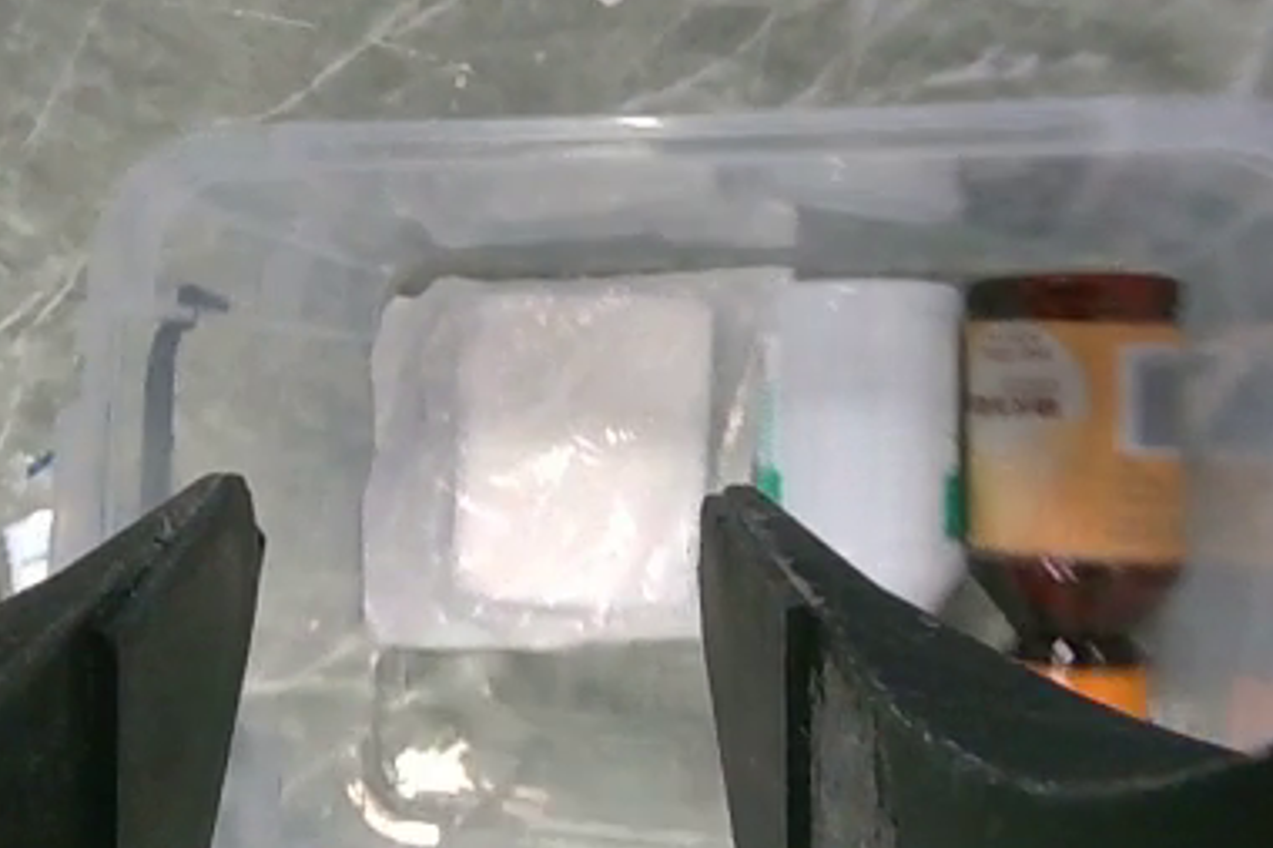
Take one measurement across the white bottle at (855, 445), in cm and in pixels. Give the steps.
Real size ≈ 4.0 cm
Opposite edges: (764, 447), (955, 444)
Size in pixels = sqrt((955 - 764)^2 + (447 - 444)^2) = 191 px
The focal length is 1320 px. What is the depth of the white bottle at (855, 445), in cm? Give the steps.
Depth = focal length * real size / size in pixels = 1320 * 4.0 / 191 = 27.6 cm
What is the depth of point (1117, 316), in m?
0.266
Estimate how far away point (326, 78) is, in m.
0.369
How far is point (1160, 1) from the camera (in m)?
0.310
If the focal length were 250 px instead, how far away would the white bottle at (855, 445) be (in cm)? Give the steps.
Depth = focal length * real size / size in pixels = 250 * 4.0 / 191 = 5.2 cm
